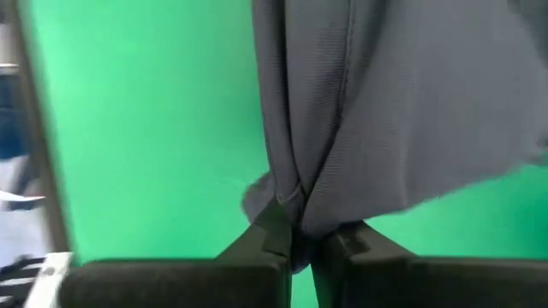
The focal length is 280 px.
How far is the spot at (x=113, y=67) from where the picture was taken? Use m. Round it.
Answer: 0.27 m or so.
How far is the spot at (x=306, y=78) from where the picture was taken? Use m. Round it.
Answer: 0.08 m or so.
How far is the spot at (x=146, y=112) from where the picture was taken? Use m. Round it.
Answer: 0.28 m or so.
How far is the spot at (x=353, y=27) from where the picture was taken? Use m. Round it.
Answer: 0.08 m or so.
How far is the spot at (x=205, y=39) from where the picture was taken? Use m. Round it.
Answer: 0.26 m or so.
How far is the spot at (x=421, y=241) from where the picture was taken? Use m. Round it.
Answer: 0.30 m or so.
